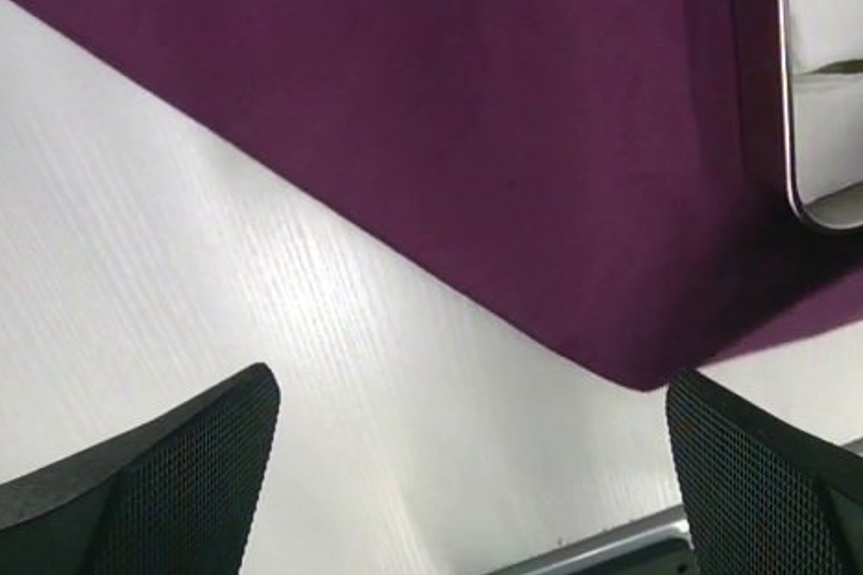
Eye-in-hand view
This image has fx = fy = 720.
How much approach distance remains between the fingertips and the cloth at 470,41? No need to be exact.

about 0.18 m

